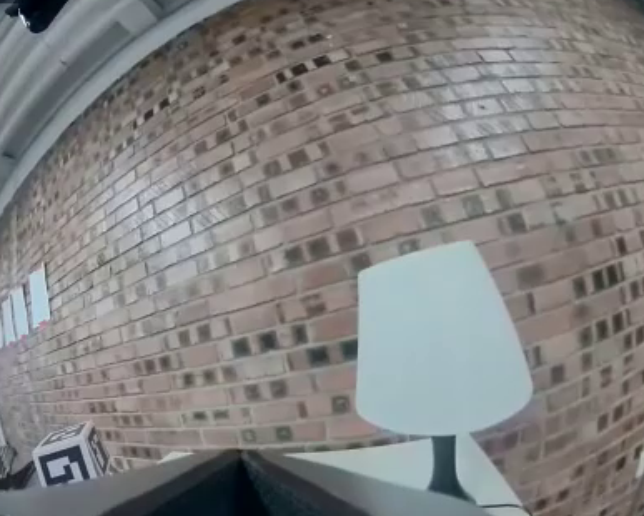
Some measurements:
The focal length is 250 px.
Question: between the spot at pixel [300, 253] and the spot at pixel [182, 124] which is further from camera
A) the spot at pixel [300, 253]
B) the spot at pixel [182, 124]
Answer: B

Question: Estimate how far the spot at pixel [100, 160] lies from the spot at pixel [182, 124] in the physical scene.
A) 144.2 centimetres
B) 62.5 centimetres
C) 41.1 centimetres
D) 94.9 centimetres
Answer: C

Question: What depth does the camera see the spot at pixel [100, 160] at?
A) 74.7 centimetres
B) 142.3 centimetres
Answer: A

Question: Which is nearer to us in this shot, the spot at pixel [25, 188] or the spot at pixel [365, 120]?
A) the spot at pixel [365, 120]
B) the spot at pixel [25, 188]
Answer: A

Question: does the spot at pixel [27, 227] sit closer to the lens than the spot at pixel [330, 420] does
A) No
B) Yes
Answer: A

